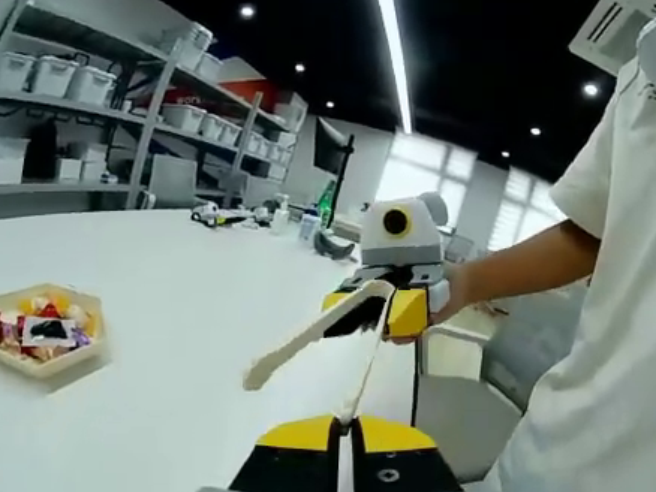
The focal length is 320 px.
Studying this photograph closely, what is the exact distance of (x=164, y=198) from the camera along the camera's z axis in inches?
96.78

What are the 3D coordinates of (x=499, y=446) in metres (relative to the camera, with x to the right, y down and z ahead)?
(0.465, 0.536, 0.637)

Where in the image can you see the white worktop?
(83, 426)

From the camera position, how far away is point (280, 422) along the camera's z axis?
0.32 m

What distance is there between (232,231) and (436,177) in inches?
188.63

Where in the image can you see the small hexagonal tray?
(44, 329)

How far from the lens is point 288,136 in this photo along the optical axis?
4743 mm

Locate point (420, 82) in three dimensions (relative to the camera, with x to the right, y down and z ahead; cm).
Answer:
(122.8, -229.3, 384.3)

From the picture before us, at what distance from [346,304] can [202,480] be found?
0.21m

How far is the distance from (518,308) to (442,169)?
4.78 meters

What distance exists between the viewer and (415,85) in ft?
13.02

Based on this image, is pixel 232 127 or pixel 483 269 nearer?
pixel 483 269

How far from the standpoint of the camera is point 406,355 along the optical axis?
58.8cm

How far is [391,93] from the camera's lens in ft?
14.84

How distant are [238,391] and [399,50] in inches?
132.90

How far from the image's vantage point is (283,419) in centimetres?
32.5

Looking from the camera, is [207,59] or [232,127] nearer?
[207,59]

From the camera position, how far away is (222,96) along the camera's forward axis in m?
3.09
